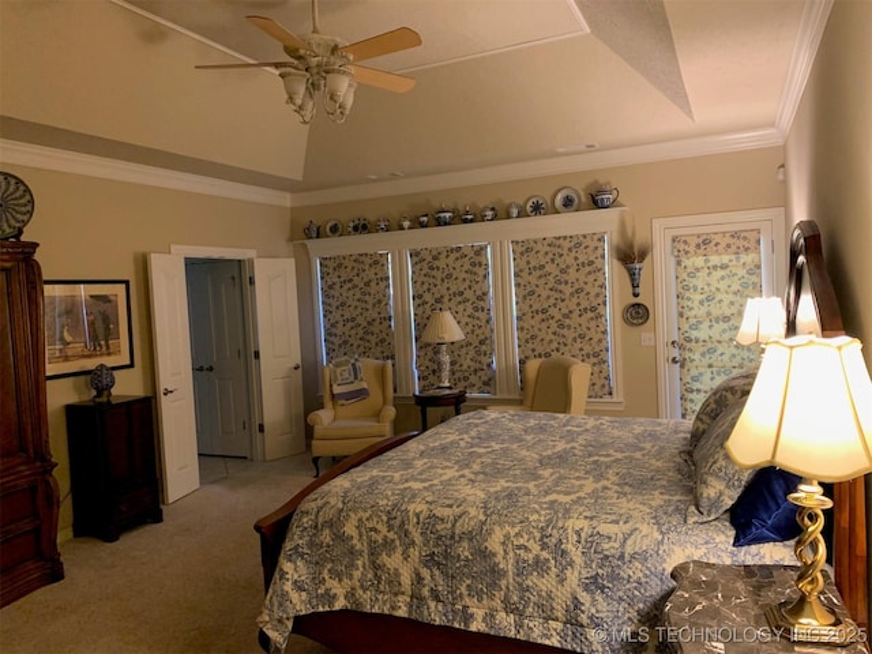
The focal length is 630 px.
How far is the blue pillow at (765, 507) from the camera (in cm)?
198.8
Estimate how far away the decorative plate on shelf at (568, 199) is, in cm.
550.0
